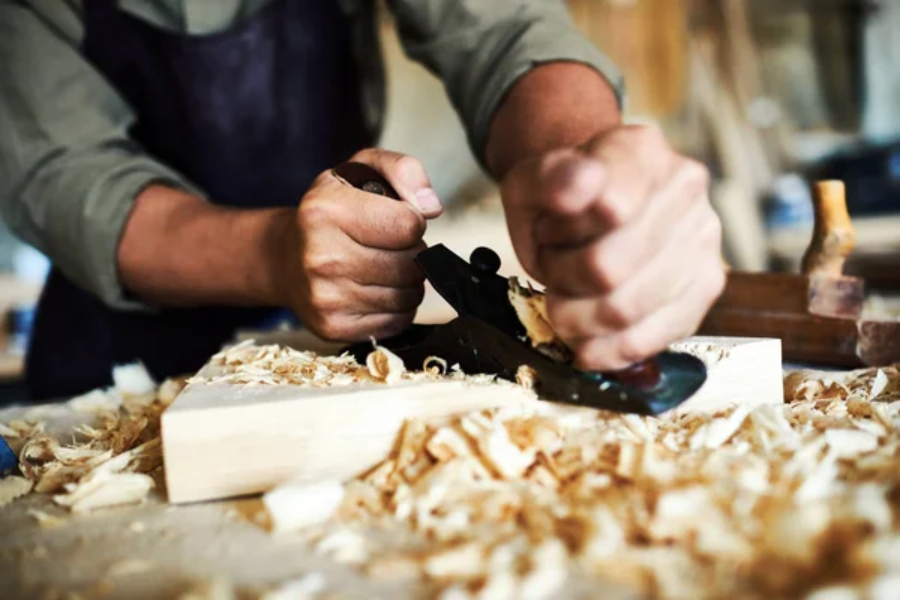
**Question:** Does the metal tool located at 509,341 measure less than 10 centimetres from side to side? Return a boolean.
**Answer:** True

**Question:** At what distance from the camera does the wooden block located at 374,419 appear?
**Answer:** 68.7 centimetres

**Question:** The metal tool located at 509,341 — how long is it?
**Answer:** 26.9 centimetres

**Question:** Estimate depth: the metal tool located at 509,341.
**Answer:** 71.5 centimetres

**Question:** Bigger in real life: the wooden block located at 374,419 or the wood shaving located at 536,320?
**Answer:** The wooden block

